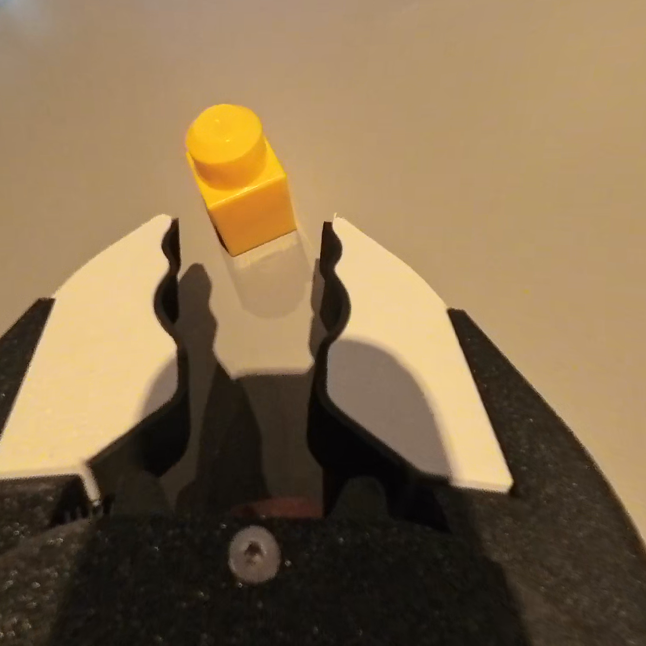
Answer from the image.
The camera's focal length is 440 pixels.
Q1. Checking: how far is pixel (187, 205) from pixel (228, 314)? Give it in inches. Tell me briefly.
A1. Straight-line distance, pixel (187, 205) to pixel (228, 314): 2.4 inches.

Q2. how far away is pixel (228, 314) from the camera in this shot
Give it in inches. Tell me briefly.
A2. The distance between the lens and pixel (228, 314) is 7.0 inches.

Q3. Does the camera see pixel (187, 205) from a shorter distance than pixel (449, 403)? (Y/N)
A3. N.

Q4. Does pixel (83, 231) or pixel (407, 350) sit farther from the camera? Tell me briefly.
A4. Of pixel (83, 231) and pixel (407, 350), the one sitting further away is pixel (83, 231).

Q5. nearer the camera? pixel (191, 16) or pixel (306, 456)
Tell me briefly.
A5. Comparing how far pixel (191, 16) and pixel (306, 456) are from the camera, the nearer is pixel (306, 456).

